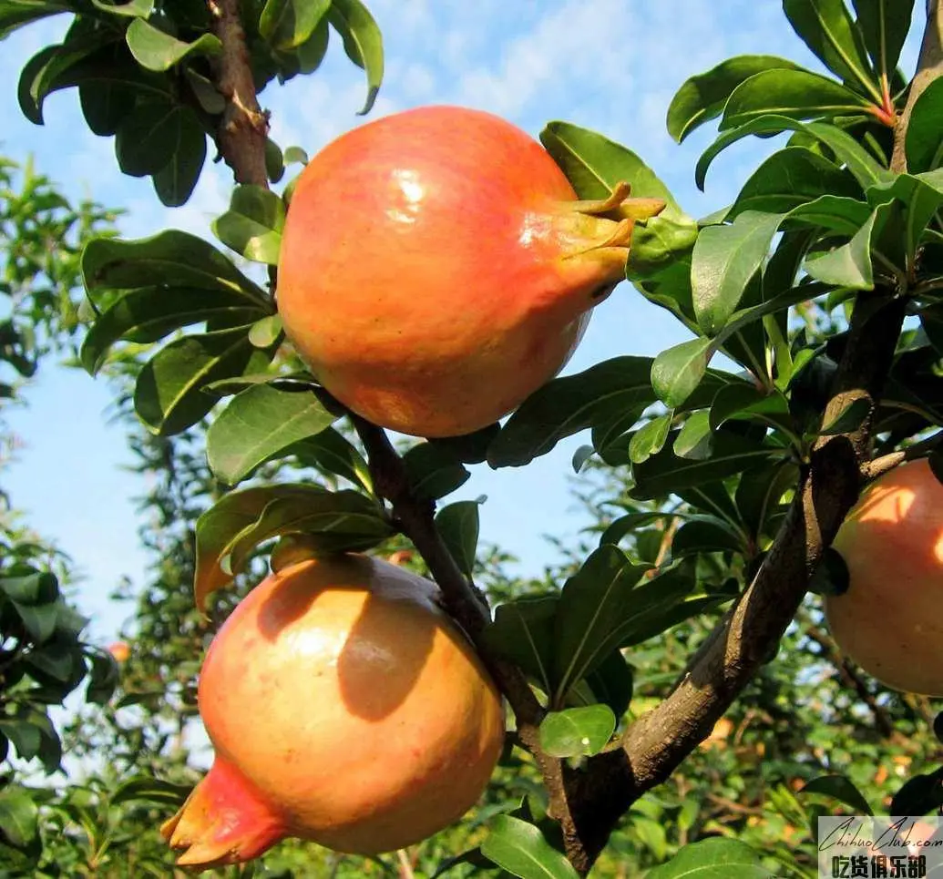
Straight-line distance, the pomegranate at pixel (442, 268) to the green leaf at pixel (276, 520): 9 centimetres.
The depth of the pomegranate at pixel (442, 268) is 39 centimetres.
The actual distance between the point at (733, 235) and the pomegranate calyx at pixel (222, 822) is close to 21 centimetres.
The pomegranate calyx at pixel (222, 822) appears at a camera distance of 44 centimetres.
The distance between the lens and the green leaf at pixel (276, 520) is 44 centimetres.
The distance separating the point at (388, 606) and the point at (365, 718) is roughly 4 centimetres.
Looking through the camera, the point at (733, 235) is about 37 centimetres away.
